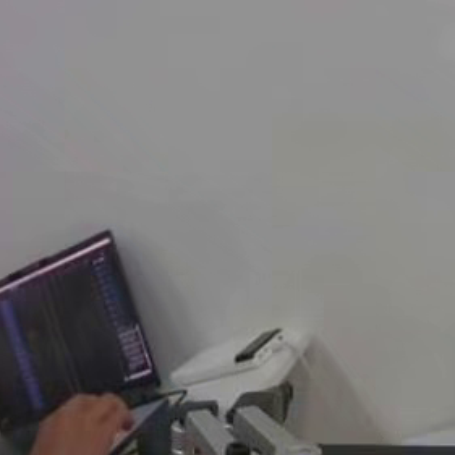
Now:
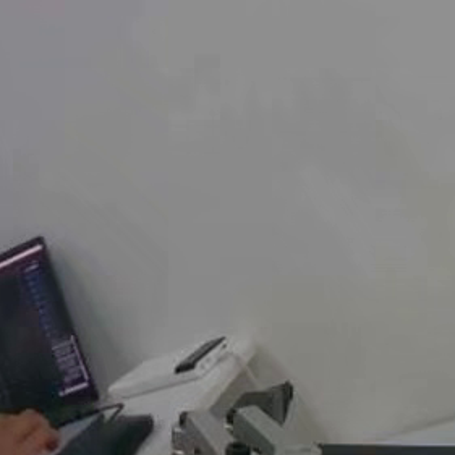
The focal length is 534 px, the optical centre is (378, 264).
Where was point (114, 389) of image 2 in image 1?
[176, 376]
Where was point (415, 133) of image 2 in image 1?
out of view
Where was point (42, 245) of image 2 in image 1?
[110, 238]
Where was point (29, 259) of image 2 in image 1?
[98, 252]
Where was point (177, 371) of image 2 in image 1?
[236, 360]
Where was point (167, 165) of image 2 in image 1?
[228, 163]
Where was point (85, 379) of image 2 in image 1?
[148, 366]
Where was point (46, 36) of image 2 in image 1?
[116, 40]
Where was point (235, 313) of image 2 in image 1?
[290, 305]
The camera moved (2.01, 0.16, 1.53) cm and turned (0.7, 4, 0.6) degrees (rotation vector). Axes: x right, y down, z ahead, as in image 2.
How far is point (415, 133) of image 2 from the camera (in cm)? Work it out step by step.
Match in image 1: out of view, so can't triangulate
Depth ~ 65.3 cm
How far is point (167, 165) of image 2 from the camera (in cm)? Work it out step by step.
Match in image 1: (228, 163)
Lens distortion: small
With the camera's turn undone = (228, 163) rotated by (-0.7, -4, -0.6) degrees = (186, 169)
Parallax in x = 186 - 167 = 19 px
Pixels from centre = 186 - 378 = -192 px
Depth = (focal length * move right - pixels from centre * move ahead) / parallax = (534 * 2.01 - (-192) * 1.53) / 19 = (1073.34 - (-293.76)) / 19 = 1367.1 / 19 = 72.0 cm
